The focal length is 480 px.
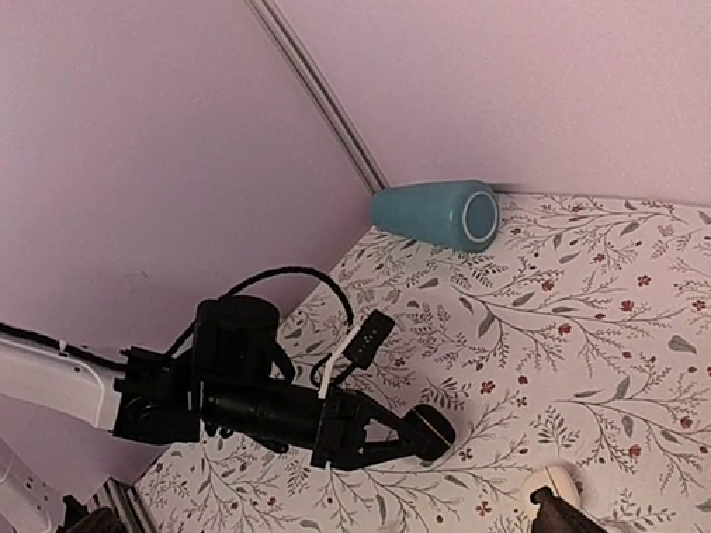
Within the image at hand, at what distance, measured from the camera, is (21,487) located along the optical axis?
1.222ft

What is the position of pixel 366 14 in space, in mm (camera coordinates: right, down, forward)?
(20, -371, 643)

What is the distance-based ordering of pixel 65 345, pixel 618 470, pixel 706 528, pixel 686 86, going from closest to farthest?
pixel 706 528 < pixel 618 470 < pixel 65 345 < pixel 686 86

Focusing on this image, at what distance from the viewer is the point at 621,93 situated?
478mm

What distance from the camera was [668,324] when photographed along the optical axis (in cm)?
41.0

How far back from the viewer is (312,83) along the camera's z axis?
2.673 feet

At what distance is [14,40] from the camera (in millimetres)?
515

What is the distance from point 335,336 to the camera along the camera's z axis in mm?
676

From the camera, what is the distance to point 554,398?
16.77 inches

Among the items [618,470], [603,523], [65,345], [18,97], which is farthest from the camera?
[18,97]

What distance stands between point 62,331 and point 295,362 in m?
0.359

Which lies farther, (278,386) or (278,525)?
(278,525)

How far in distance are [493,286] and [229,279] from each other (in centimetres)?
43.4

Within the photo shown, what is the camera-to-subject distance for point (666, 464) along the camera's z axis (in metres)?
0.314

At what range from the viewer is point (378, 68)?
712mm

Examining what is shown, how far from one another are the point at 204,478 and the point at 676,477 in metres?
0.552

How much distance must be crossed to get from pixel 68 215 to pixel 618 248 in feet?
2.430

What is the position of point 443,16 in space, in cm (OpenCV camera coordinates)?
(11.9, -32.8, 56.7)

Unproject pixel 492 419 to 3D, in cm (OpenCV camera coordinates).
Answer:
(13.7, 14.9, 44.4)

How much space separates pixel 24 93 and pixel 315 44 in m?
0.474

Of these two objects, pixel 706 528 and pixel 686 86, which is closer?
pixel 706 528

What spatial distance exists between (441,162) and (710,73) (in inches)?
18.17

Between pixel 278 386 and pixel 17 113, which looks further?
pixel 17 113
